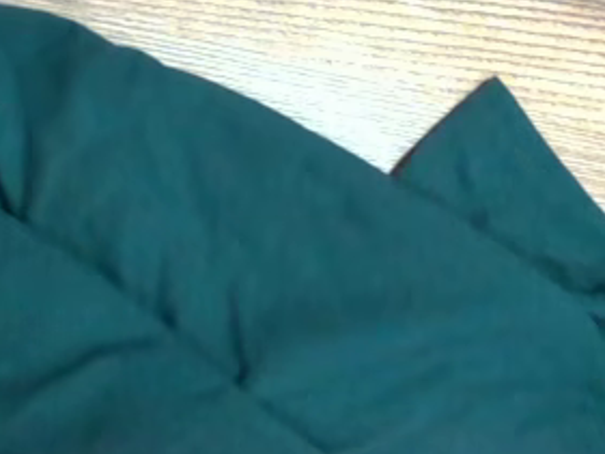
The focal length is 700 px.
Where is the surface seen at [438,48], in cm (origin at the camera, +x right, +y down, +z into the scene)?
(7.6, -10.1, 41.8)

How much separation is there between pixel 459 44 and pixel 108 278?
243 millimetres

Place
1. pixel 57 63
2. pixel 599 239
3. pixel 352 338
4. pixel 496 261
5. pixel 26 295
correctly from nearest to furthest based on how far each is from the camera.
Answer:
1. pixel 26 295
2. pixel 57 63
3. pixel 352 338
4. pixel 496 261
5. pixel 599 239

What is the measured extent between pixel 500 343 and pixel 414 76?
0.156 metres

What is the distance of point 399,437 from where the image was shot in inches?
14.14

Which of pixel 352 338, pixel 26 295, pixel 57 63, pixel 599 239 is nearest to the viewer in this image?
pixel 26 295

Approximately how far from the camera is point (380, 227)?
1.241 ft

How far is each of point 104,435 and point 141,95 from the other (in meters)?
0.166

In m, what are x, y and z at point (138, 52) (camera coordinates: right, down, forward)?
(-0.083, -0.087, 0.353)

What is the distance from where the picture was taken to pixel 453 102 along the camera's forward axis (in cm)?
41.4

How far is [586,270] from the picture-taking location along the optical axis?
0.417m

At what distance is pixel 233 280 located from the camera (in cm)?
34.8

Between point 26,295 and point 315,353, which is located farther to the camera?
point 315,353

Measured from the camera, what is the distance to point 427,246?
1.263 ft

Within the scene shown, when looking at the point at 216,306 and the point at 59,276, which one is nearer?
the point at 59,276

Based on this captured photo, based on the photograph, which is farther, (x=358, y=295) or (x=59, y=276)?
(x=358, y=295)

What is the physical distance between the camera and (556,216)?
41.7 centimetres

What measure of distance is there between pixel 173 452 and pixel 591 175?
293 mm

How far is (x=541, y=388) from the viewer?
39.0cm

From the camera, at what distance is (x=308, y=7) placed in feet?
1.296

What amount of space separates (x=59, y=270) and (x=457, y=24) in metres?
0.267

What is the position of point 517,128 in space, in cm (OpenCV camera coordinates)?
(12.2, -5.6, 42.0)

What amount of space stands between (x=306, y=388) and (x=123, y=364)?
0.092m
